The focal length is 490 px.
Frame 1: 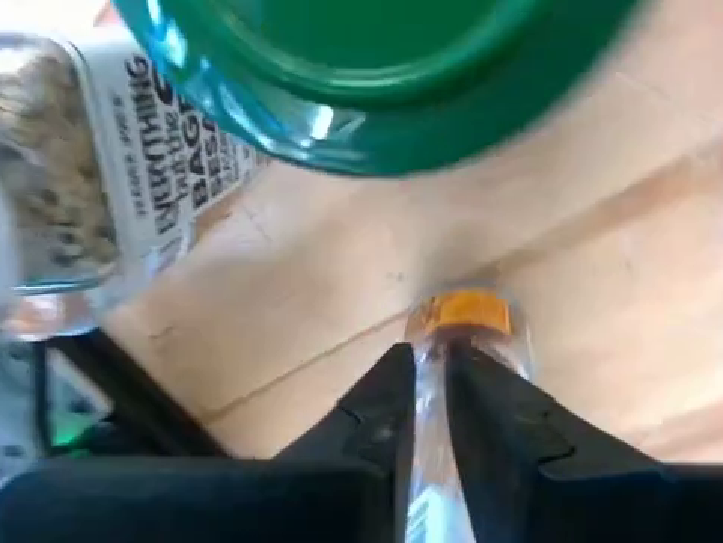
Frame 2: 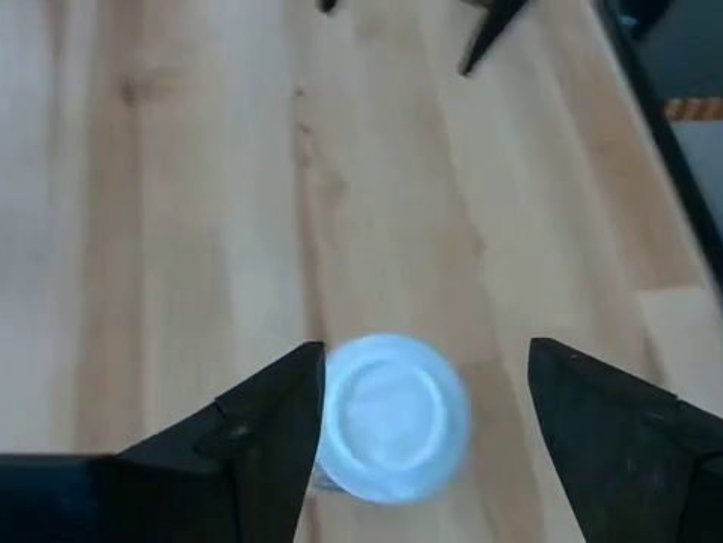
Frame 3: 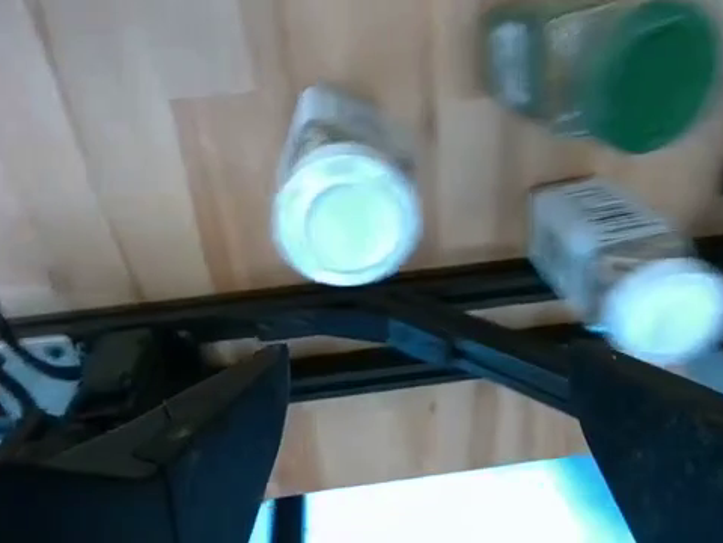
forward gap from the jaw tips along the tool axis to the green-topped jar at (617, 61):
6.8 cm
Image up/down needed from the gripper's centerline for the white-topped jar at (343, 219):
up
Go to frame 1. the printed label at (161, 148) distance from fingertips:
7.1 cm
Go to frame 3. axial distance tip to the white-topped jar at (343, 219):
4.9 cm
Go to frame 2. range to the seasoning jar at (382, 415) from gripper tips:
2.9 cm
